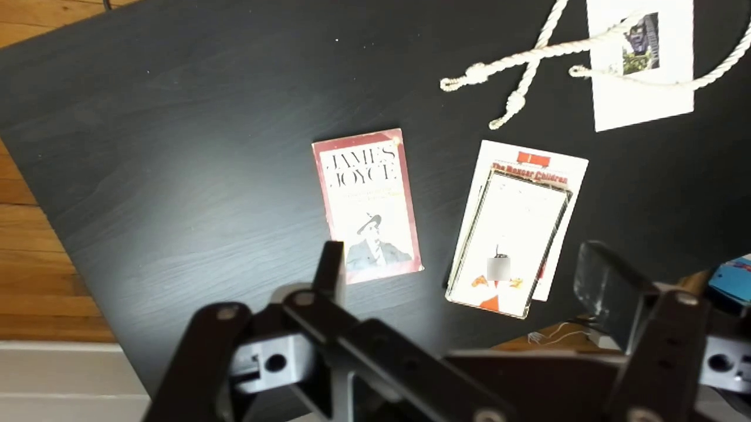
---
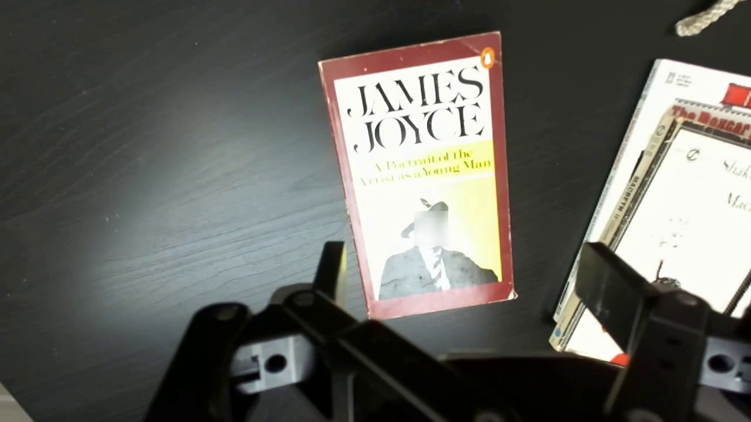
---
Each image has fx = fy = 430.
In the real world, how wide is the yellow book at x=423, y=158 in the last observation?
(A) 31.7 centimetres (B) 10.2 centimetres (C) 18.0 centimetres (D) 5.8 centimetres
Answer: B
